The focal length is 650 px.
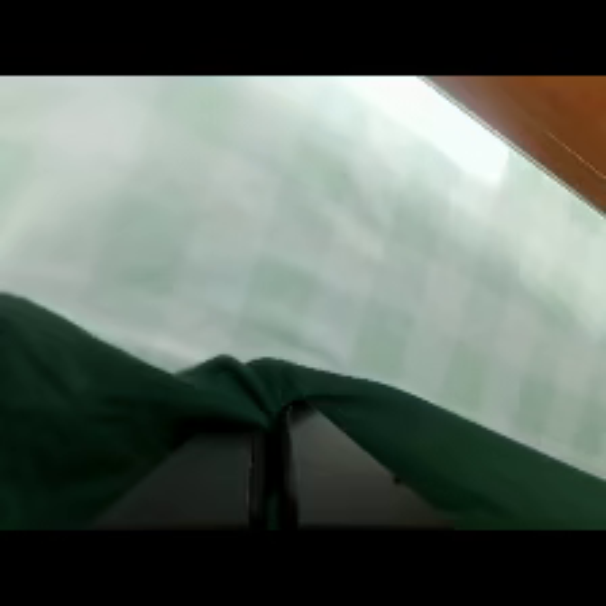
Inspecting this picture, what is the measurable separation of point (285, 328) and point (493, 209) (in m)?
0.177

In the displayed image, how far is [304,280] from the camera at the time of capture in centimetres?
35.0

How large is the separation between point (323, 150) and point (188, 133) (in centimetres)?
7.9

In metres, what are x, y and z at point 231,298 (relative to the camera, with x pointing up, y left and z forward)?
(0.007, 0.026, 0.327)

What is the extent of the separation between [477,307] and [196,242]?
20.6 centimetres

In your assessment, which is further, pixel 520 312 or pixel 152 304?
pixel 520 312

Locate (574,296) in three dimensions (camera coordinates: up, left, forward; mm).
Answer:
(13, -217, 483)

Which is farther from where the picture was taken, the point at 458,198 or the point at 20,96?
the point at 458,198

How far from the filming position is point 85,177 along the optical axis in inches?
11.13

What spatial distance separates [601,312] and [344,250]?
0.258m

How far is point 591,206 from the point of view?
48.6 centimetres

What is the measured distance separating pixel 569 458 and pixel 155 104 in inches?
15.48

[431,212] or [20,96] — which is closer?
[20,96]

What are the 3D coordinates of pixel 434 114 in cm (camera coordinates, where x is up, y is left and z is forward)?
(12.0, -9.2, 39.3)

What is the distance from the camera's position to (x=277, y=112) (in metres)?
0.333

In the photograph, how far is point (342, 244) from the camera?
361 millimetres

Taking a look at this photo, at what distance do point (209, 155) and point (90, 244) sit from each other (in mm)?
73

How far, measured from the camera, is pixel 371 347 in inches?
14.86

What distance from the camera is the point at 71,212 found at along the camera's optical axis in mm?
280

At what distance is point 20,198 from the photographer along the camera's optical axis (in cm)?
26.9

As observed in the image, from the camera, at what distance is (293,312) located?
34.7 centimetres
